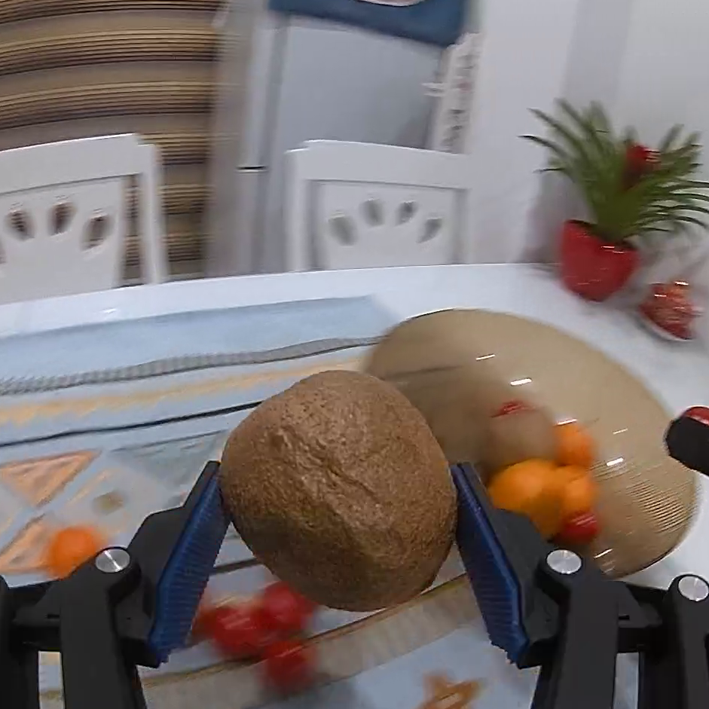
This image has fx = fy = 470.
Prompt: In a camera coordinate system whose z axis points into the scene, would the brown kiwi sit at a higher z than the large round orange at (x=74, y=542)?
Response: No

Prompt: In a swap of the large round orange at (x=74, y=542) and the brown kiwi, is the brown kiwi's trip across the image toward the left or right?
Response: Left

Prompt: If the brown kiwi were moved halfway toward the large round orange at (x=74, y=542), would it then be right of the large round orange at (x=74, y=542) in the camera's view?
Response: Yes

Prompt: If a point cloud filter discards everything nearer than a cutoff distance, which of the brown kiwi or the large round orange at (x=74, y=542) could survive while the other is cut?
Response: The large round orange

